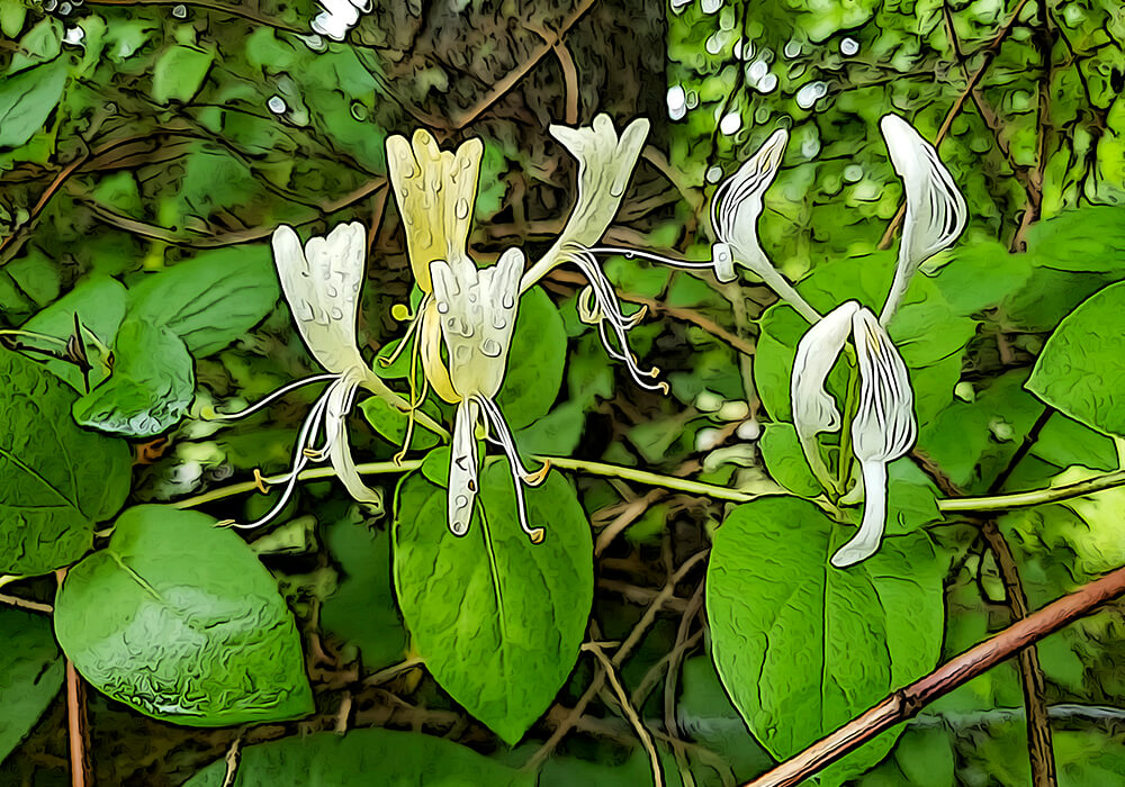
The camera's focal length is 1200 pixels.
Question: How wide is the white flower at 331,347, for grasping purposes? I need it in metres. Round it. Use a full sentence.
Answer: The width of the white flower at 331,347 is 0.02 m.

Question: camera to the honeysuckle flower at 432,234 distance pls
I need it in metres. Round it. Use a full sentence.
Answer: The camera is separated from the honeysuckle flower at 432,234 by 0.19 m.

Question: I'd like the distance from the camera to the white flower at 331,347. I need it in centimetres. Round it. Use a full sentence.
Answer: In this image, the depth of the white flower at 331,347 is roughly 19 cm.

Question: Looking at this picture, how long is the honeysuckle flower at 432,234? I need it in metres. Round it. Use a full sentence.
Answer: Lengthwise, the honeysuckle flower at 432,234 comes in at around 0.05 m.

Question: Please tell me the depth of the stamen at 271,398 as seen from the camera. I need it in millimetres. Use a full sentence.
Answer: Looking through the camera, the stamen at 271,398 is about 202 mm away.

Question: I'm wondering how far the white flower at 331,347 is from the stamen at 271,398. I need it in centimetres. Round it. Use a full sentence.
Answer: The distance separating the stamen at 271,398 and the white flower at 331,347 is roughly 2 cm.

